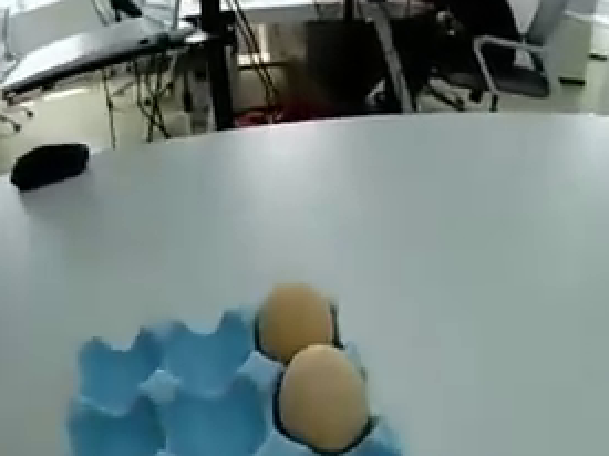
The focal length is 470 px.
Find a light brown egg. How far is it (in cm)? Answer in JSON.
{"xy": [324, 415], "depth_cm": 18.5}
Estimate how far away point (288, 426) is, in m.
0.188
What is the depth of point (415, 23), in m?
1.854
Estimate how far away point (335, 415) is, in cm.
18.6
